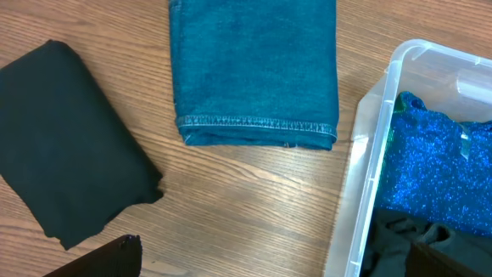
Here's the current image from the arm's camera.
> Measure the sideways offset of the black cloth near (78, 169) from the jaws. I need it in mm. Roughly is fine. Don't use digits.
Two hundred thirty-five millimetres to the left.
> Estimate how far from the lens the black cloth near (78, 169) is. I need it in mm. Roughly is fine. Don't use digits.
Three hundred thirty millimetres.
